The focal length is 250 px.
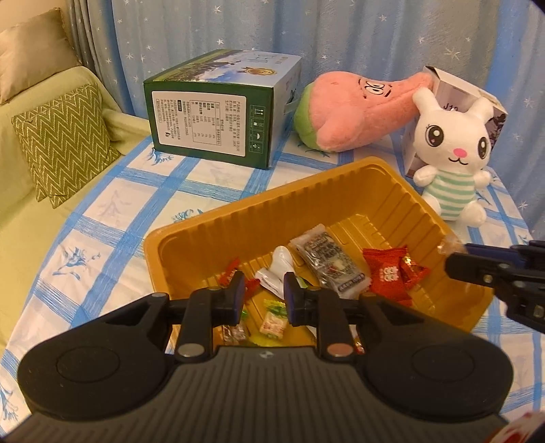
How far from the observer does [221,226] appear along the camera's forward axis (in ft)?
0.734

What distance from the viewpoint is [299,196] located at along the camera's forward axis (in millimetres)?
247

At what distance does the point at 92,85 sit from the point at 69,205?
51.8 cm

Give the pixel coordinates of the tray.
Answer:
(307, 191)

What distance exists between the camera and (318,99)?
0.359m

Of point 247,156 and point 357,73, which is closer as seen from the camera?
point 247,156

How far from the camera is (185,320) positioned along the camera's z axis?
2.92 inches

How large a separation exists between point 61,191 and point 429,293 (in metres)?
1.117

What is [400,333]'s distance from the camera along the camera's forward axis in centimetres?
6.2

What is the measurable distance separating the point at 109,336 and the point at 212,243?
171mm

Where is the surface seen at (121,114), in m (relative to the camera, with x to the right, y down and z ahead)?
(-0.626, -0.436, 0.906)

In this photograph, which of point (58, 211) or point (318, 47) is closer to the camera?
point (318, 47)

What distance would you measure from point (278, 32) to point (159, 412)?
73.6cm

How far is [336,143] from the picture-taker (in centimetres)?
32.5

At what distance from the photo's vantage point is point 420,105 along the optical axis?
0.287 meters

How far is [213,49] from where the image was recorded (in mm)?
641

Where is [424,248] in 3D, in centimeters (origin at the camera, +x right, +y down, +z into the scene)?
(17.3, 3.7, 23.8)
